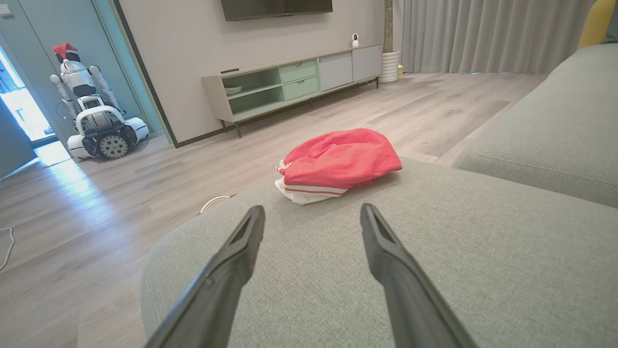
At what distance from the camera does the surface at (472, 275) appear?
=> about 21.1 centimeters
Depth reading at the surface at (330, 245)?
=> about 27.9 centimeters
How far into the scene is the surface at (68, 195), counting from the camera?
=> about 158.4 centimeters
